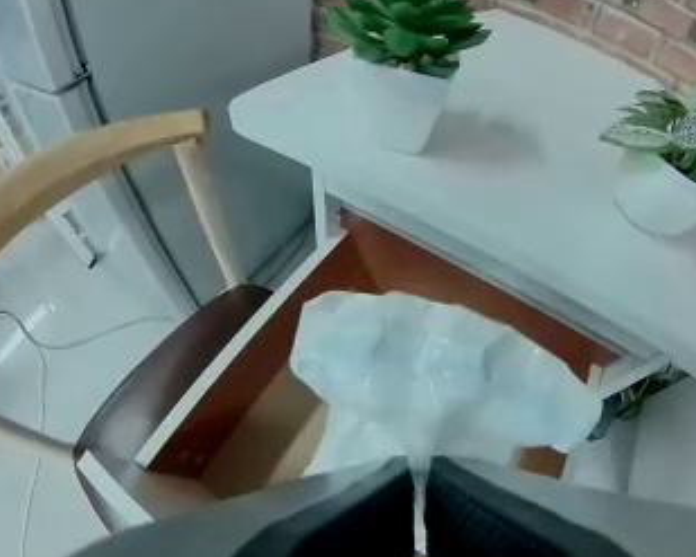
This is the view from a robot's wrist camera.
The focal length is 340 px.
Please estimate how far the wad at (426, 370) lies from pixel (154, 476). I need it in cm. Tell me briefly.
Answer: 25.0 centimetres or so.
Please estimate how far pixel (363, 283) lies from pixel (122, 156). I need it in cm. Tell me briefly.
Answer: 28.8 centimetres or so.
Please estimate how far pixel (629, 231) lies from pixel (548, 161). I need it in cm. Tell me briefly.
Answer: 6.7 centimetres or so.
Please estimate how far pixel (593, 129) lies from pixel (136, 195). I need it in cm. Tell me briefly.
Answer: 68.2 centimetres or so.
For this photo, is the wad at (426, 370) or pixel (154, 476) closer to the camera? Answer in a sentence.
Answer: The wad at (426, 370) is nearer.
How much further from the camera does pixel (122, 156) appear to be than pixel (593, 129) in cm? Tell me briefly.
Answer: Approximately 8.6 centimetres.
